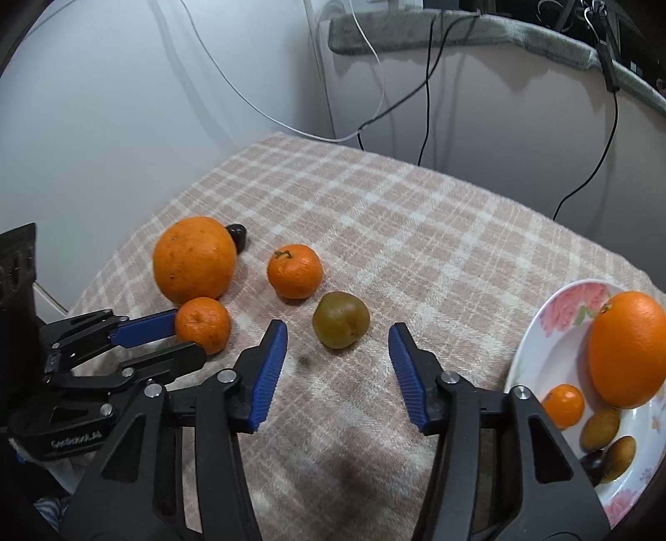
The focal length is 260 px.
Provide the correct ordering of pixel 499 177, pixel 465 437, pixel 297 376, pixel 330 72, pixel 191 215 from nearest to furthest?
1. pixel 465 437
2. pixel 297 376
3. pixel 191 215
4. pixel 499 177
5. pixel 330 72

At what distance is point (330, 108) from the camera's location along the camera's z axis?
472 mm

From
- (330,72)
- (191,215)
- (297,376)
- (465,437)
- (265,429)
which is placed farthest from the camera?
(330,72)

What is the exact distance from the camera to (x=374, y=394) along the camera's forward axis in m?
0.128

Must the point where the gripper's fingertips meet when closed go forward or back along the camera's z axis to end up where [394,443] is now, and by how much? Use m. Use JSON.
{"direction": "back", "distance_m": 0.022}

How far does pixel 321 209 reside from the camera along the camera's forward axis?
23.5cm

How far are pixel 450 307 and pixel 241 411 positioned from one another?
0.137 meters

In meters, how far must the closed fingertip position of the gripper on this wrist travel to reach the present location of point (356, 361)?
0.027

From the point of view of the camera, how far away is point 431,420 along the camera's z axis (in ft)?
0.203

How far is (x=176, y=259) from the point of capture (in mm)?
153

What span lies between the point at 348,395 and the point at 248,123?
0.417 m

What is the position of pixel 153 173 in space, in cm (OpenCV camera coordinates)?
(-26.0, -12.8, 28.3)

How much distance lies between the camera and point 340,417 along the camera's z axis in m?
0.121

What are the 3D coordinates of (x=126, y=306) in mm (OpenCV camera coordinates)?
(-210, 43, 192)

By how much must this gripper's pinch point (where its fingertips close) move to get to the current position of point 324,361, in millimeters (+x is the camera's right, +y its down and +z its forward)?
(-8, 22, 16)

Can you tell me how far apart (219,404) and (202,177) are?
14.50 inches

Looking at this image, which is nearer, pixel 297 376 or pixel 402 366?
pixel 402 366

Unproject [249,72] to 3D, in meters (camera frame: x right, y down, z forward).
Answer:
(-0.140, -0.310, 0.313)

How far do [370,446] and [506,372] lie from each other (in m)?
0.090

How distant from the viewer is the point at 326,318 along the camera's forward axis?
0.138 metres

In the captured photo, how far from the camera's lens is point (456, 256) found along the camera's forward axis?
178 mm

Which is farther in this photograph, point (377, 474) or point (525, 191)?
point (525, 191)

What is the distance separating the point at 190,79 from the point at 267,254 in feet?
0.983

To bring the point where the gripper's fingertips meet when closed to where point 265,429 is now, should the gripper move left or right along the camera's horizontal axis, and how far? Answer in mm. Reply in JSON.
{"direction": "left", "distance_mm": 40}

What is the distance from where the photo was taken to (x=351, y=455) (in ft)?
0.345

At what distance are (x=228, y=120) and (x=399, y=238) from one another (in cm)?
33.3
